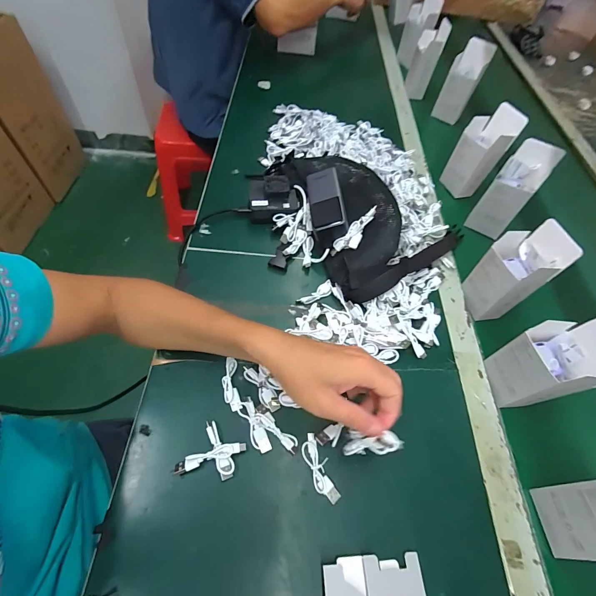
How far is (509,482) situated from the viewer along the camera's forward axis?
364mm

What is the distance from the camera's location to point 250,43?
81.7 cm

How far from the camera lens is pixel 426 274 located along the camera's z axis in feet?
1.66

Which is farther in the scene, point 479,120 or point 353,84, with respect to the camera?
point 353,84

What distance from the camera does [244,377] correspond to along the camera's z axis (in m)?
0.40

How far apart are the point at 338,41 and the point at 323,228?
811mm

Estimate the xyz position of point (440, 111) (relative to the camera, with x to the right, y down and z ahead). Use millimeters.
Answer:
(343, -447, 766)

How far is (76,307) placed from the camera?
34.2 centimetres

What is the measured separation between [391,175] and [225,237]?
33.9 cm

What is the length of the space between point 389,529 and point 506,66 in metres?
1.39

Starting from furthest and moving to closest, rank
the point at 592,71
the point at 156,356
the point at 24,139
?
1. the point at 24,139
2. the point at 592,71
3. the point at 156,356

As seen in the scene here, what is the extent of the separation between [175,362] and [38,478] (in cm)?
17.7

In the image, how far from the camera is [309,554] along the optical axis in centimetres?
31.3

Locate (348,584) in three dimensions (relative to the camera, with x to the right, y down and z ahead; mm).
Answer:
(47, 265, 295)

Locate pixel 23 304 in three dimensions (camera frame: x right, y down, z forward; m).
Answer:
(-0.244, 0.006, 0.285)

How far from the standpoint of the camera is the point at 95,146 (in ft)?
4.96

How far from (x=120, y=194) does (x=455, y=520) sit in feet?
5.34

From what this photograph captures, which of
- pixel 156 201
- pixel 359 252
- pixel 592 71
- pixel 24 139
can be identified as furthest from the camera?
pixel 156 201

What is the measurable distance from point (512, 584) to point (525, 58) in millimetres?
1383

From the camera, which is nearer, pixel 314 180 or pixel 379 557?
pixel 379 557

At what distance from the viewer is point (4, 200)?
1.09 metres

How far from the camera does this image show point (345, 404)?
0.30m

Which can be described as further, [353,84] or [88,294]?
[353,84]
